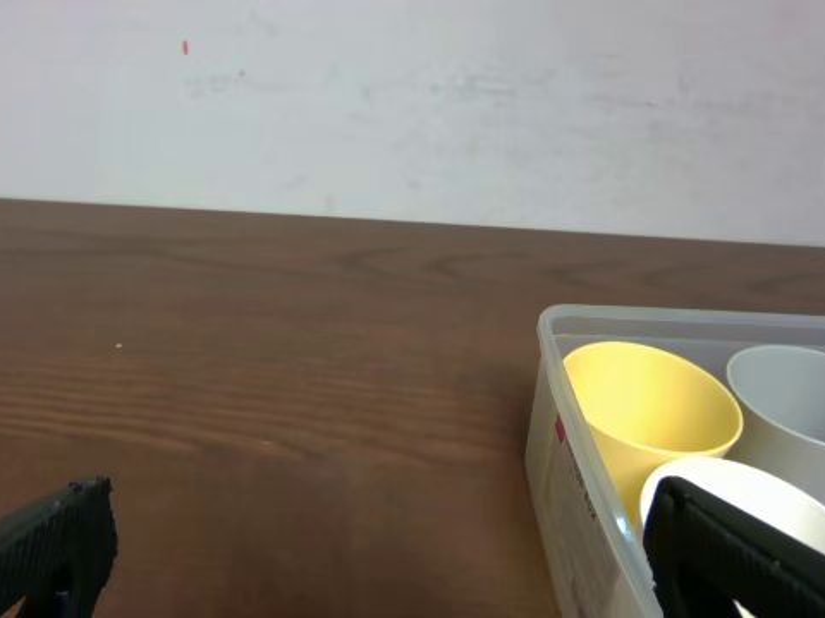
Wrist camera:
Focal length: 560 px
| the yellow cup at <647, 407> lateral displacement from the gripper axis | 14cm to the right |
| end effector approach distance the yellow cup at <647, 407> | 16cm |
